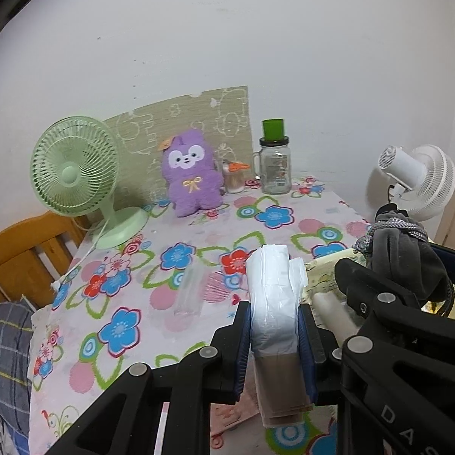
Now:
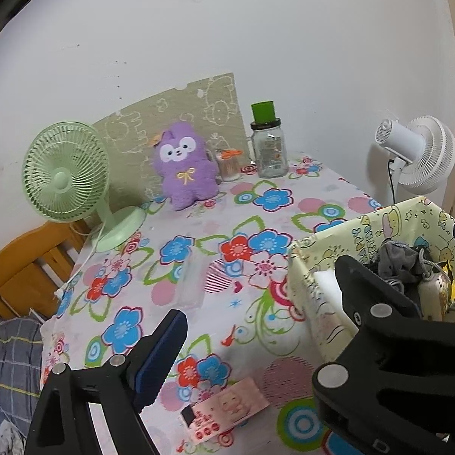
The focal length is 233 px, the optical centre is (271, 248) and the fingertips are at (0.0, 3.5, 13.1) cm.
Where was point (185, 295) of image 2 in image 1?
[185, 302]
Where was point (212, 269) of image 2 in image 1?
[211, 280]
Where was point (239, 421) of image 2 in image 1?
[230, 425]
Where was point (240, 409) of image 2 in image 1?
[232, 414]
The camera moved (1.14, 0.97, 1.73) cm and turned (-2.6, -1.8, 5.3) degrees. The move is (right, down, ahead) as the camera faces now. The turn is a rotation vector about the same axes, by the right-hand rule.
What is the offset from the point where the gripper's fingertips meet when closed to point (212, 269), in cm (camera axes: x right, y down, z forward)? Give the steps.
In image 1: (211, 280)
Lens distortion: small
With the camera's turn undone = (211, 280) rotated by (2.6, 1.8, -5.3) degrees = (222, 274)
Shift in x = 222 - 212 = 10 px
Pixels from centre = 222 - 271 = -49 px
Depth = (focal length · move right - pixels from centre · move ahead) / shift = (233 · 1.14 - (-49) · 1.73) / 10 = (265.62 - (-84.77)) / 10 = 350.39 / 10 = 35.0 cm
Right of the camera ≈ -9.2 cm
Down from the camera ≈ 3.3 cm
Offset = (right, down, depth) - fingertips = (-9.2, 3.3, 35.0) - (0.0, 3.5, 13.1) = (-9.2, -0.2, 21.9) cm
Between the fingers? no
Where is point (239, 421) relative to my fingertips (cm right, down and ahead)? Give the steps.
In image 1: (230, 425)
Lens distortion: too large to triangulate
Estimated depth ≈ 17.8 cm
Right of the camera ≈ -3.1 cm
Down from the camera ≈ 16.7 cm
Offset = (right, down, depth) - fingertips = (-3.1, 16.7, 17.8) - (0.0, 3.5, 13.1) = (-3.1, 13.2, 4.7) cm
Between the fingers? no
